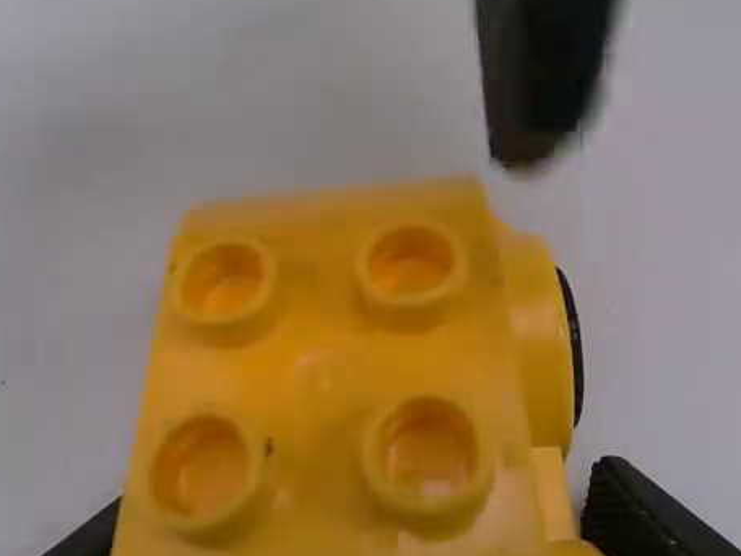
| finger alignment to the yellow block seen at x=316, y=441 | 0.2 inches to the left / 1.5 inches up. |
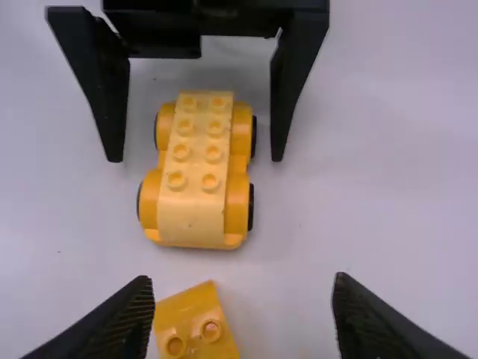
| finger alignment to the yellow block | 0.9 inches to the left / 1.5 inches down. |
